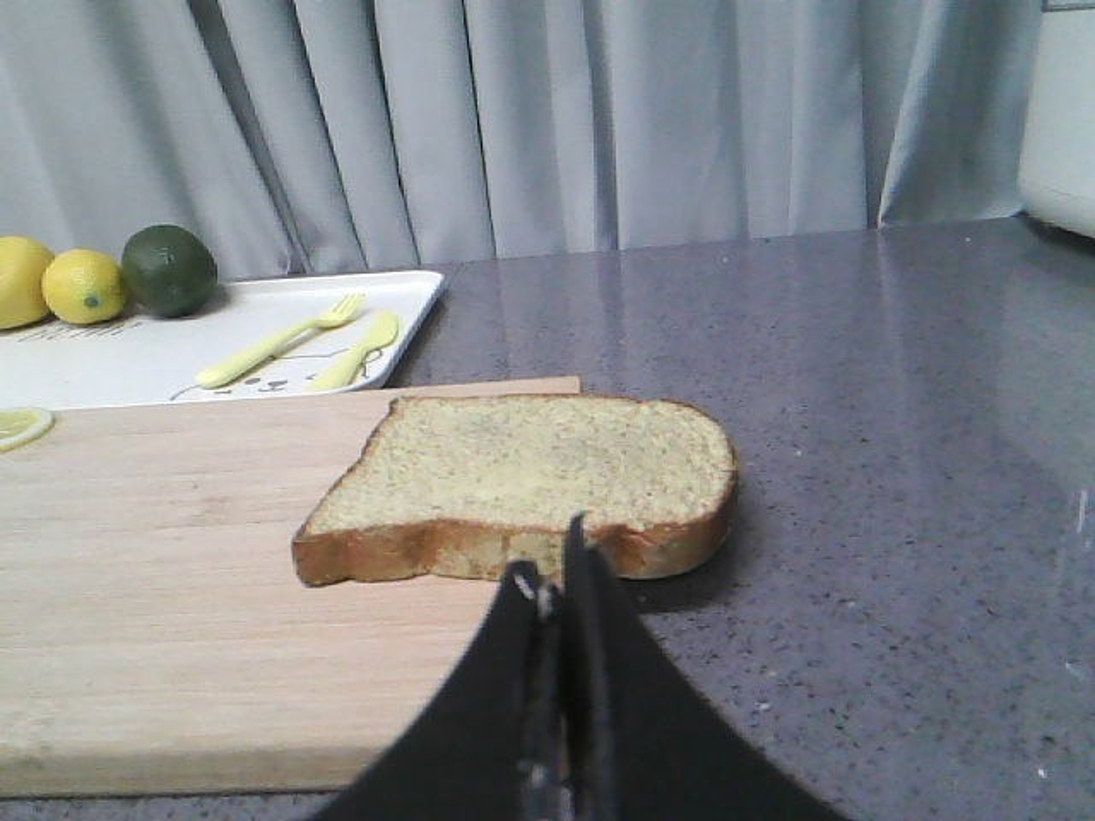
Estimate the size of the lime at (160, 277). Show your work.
Physical size: about 6.4 cm
Edge pixels: (138, 300), (198, 240)
Size in pixels = sqrt((198 - 138)^2 + (300 - 240)^2) = 85 px
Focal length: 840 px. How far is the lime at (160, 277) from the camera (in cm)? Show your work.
Depth = focal length * physical size / size in pixels = 840 * 6.4 / 85 = 63.2 cm
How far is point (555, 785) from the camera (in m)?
0.088
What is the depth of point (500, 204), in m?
0.754
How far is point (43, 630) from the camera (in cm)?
26.7
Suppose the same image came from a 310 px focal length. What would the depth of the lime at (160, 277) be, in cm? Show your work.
Depth = focal length * physical size / size in pixels = 310 * 6.4 / 85 = 23.3 cm
